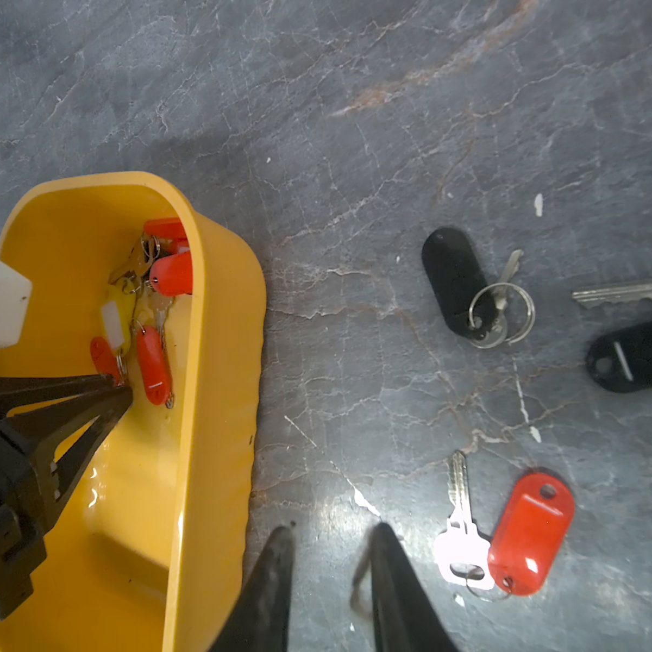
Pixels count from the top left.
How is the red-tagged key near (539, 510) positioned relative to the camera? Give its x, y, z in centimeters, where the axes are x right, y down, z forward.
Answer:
8.5, 7.1, 14.9
